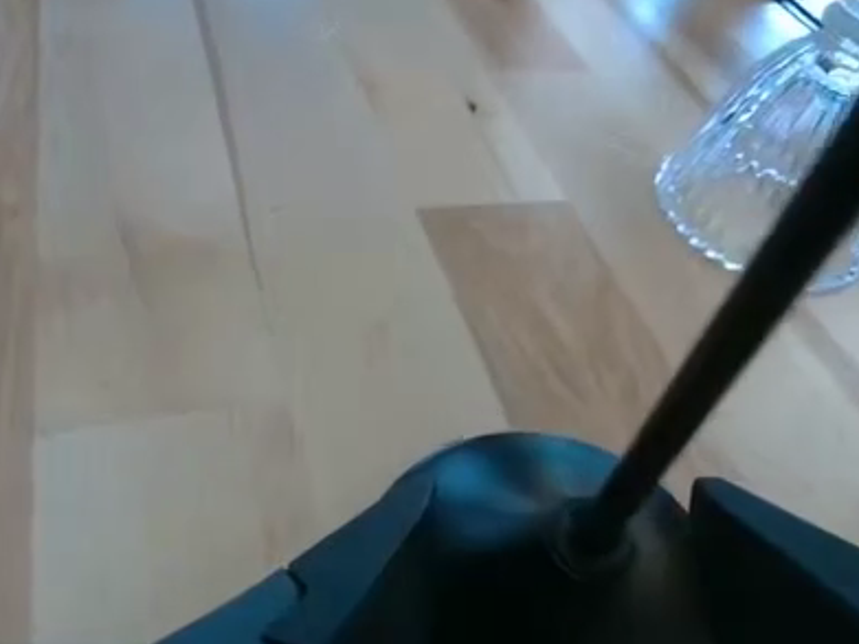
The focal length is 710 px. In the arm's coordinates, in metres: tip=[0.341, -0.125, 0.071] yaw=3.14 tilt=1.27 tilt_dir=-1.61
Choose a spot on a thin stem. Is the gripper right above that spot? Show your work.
Thin stem: pixel (787, 231)
Going straight down, the gripper lands at: (569, 515)
Offset right in the image: about 0.004 m
Offset up in the image: about -0.024 m (measured in the arm's xy plane; from this camera angle, the point appears above the landing spot)
Image right, in the arm's axes = (cos(yaw), sin(yaw)) = (cos(3.14), sin(3.14)) = (-1.000, 0.002)
Image up, in the arm's axes = (-sin(yaw), cos(yaw)) = (-0.002, -1.000)
Move = offset right * image right + offset up * image up = 0.004 * (-1.000, 0.002) + (-0.024) * (-0.002, -1.000) = (-0.004, 0.024) m
Target = tip + move = (0.341, -0.125) + (-0.004, 0.024) = (0.337, -0.101) m
Distance to move = sqrt((-0.004)^2 + 0.024^2) = 0.024 m
Lined up (within 0.02 m)? 0.024 >= 0.02, so no
